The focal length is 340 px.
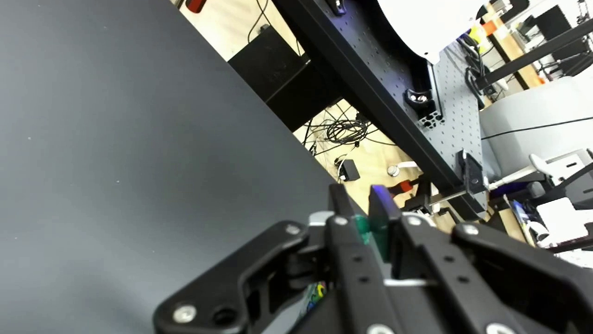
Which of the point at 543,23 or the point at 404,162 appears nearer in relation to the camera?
the point at 404,162

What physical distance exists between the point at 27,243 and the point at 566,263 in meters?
0.305

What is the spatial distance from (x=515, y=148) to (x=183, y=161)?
234.7cm

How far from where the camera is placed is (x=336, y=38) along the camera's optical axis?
1.527 feet

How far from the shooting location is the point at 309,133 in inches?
62.57

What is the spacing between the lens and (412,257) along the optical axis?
111mm

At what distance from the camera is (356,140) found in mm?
1651

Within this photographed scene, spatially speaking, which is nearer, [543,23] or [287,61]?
[287,61]

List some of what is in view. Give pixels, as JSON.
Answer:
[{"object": "marker", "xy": [363, 226]}]

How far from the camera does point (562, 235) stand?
188.6cm

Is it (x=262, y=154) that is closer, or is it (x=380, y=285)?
(x=380, y=285)

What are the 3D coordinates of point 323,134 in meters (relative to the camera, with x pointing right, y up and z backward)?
(0.115, 0.159, -1.585)

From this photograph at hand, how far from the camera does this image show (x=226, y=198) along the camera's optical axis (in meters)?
0.364

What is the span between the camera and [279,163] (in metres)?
0.440

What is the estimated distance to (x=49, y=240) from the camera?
0.248m

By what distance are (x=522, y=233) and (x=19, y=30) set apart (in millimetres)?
2208

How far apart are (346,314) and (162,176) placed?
0.949 feet

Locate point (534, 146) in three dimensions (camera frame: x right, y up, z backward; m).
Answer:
(1.443, 0.134, -2.081)
